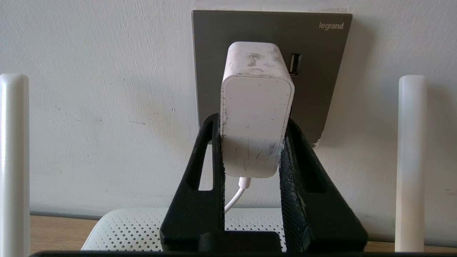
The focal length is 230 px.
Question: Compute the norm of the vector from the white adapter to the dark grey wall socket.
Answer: ~6.8 cm

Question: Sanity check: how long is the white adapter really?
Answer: ~7.5 cm

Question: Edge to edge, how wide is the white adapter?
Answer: ~3.1 cm

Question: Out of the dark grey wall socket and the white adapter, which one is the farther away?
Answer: the dark grey wall socket

